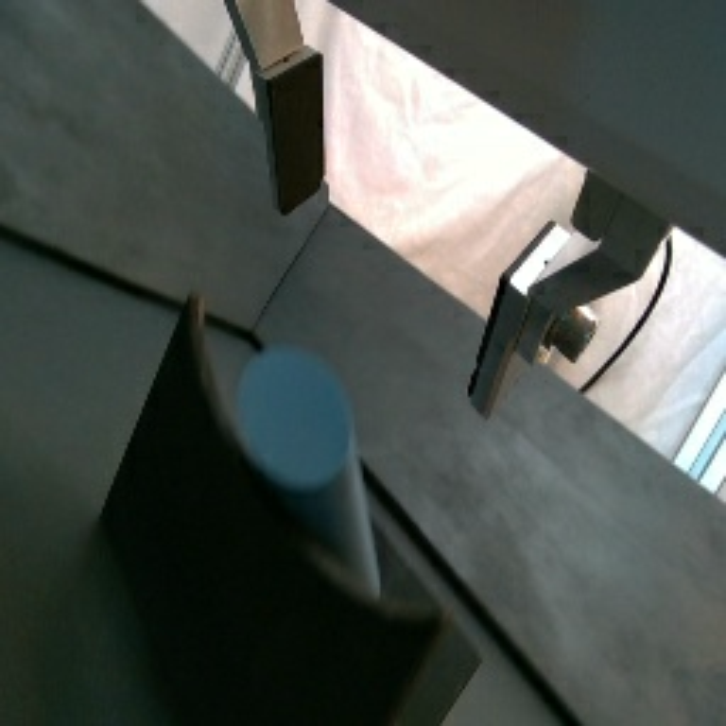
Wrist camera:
viewer distance to point [375, 267] (centimetres) = 53.1
point [585, 455] → point [38, 151] length (centimetres) = 45.7
more distant of point [460, 648] / point [38, 151] = point [38, 151]
nearer the camera, point [38, 205] or point [585, 455] = point [38, 205]
closer one (point [622, 537], point [582, 653]) = point [582, 653]
point [460, 648] ↔ point [375, 267] distance (centimetres) = 38.8
straight-line distance point [622, 537] to point [582, 653] (centimetres) = 8.3
